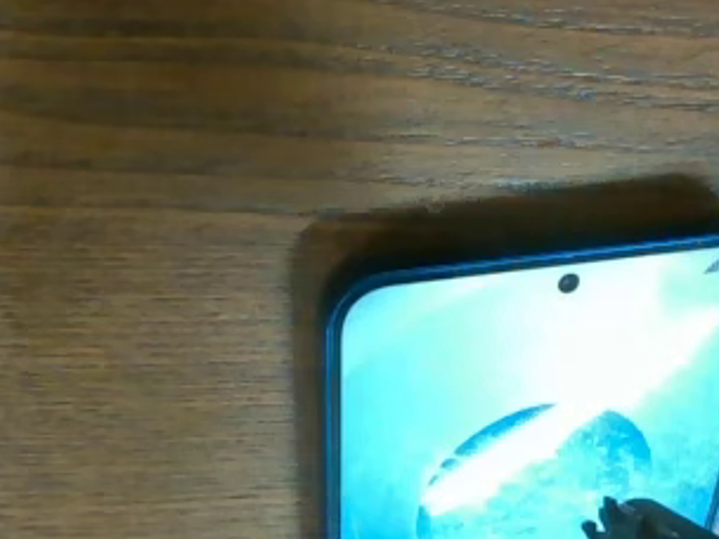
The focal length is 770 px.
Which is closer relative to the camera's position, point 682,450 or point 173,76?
point 173,76

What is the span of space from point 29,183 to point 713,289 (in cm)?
10.6

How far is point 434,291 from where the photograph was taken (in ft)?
0.38

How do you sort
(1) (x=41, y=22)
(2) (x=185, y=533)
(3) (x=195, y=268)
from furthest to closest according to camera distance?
(2) (x=185, y=533) > (3) (x=195, y=268) > (1) (x=41, y=22)

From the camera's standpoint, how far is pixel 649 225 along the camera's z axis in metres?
0.13

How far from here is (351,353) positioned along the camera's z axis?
0.12m

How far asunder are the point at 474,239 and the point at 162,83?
5.5 cm

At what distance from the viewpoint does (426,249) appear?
0.12m

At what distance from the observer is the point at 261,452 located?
13.2 centimetres

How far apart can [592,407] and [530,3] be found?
0.07m

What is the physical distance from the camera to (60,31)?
94 millimetres

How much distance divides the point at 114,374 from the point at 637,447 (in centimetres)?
9.2

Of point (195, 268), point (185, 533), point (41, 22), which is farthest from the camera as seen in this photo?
point (185, 533)

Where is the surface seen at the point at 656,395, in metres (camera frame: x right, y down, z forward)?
(0.050, 0.021, 0.138)

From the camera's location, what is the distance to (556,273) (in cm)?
12.1

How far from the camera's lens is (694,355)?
5.34 inches

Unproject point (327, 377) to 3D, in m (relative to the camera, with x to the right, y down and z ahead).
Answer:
(-0.005, 0.017, 0.121)

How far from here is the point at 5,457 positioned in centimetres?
11.9

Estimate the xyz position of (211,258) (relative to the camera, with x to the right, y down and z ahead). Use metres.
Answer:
(-0.022, -0.002, 0.114)

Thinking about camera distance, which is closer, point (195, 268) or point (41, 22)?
point (41, 22)

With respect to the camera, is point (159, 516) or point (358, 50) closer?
point (358, 50)

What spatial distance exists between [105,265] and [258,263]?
0.02 m
